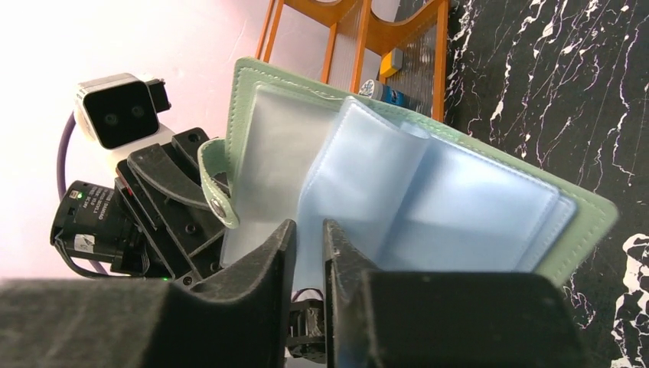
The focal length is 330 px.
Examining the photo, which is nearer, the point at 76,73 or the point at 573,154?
the point at 573,154

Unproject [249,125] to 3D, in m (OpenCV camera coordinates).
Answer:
(-0.037, -0.030, 0.160)

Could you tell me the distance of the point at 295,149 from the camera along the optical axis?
0.162 metres

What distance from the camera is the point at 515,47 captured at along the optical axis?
45.4cm

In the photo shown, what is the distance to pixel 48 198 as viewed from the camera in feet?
2.025

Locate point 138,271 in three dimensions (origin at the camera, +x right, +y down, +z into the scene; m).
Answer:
(-0.168, 0.076, 0.297)

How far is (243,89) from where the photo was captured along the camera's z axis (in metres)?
0.156

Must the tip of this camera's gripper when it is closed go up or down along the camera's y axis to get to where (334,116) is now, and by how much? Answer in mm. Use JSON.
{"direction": "up", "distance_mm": 51}

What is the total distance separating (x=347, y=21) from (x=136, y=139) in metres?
0.496

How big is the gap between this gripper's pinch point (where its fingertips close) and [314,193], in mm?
17

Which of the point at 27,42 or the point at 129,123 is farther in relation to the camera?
the point at 27,42

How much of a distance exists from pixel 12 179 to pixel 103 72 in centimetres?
25.0

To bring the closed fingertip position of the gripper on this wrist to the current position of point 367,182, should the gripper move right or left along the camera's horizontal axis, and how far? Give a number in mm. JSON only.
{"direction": "right", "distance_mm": 27}

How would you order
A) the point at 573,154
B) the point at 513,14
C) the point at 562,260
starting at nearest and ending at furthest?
the point at 562,260, the point at 573,154, the point at 513,14

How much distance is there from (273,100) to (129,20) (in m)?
0.644

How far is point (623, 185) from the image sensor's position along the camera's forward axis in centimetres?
30.2

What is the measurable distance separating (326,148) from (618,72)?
0.358m

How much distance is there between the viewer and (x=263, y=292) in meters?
0.072

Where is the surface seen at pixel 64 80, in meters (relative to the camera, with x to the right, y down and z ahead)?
(-0.476, -0.196, 0.600)

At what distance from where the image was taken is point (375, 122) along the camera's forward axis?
14.5 cm

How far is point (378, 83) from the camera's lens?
2.003ft

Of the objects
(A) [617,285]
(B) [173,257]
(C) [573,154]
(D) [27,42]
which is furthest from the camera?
(D) [27,42]

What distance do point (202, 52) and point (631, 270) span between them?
0.739m

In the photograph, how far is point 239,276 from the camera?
0.083 metres

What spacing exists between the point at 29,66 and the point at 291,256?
72.3cm

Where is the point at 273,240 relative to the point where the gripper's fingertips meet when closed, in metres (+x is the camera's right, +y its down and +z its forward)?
(-0.010, 0.001, -0.034)

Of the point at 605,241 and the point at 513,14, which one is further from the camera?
the point at 513,14
